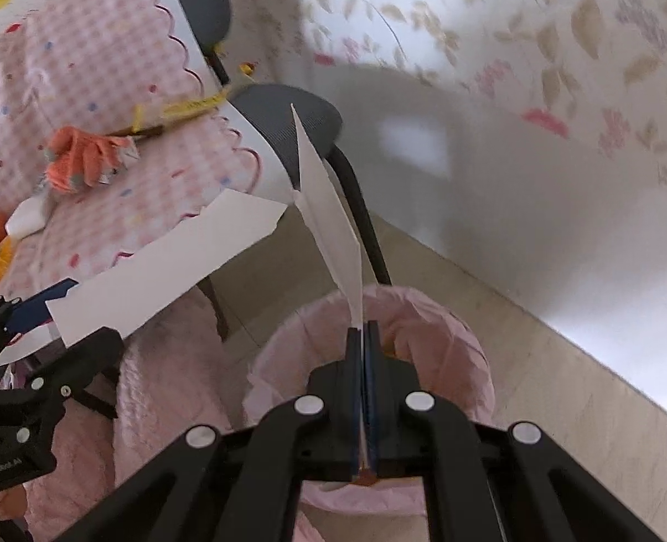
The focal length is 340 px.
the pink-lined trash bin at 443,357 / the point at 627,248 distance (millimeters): 328
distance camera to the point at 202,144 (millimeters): 373
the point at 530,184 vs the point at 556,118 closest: point at 556,118
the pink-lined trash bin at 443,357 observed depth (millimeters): 390
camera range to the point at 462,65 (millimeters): 417
